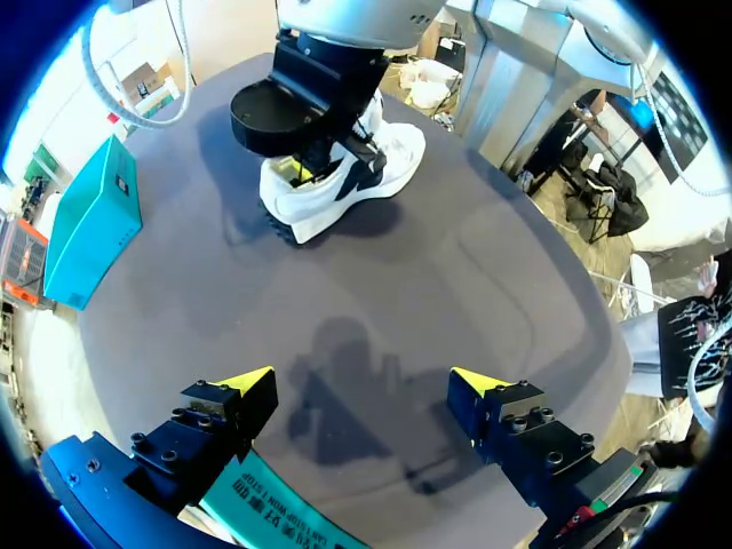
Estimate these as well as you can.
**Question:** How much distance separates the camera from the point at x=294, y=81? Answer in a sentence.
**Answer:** The point at x=294, y=81 lies at roughly 12.3 cm from the camera.

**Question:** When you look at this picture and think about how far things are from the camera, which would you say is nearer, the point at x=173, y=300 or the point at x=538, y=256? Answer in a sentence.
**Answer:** Weighing the point at x=173, y=300 against the point at x=538, y=256 for camera distance, the nearer is the point at x=173, y=300.

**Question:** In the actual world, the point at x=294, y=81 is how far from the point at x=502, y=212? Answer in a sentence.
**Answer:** The point at x=502, y=212 lies at a distance from the point at x=294, y=81 of about 38.7 cm.

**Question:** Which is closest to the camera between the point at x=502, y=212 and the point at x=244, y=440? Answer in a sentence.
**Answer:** Of the point at x=502, y=212 and the point at x=244, y=440, the camera is closer to the point at x=244, y=440.

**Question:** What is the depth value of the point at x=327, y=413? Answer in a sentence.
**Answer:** The distance between the lens and the point at x=327, y=413 is 26.5 cm.

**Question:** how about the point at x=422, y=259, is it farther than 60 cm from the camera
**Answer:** No

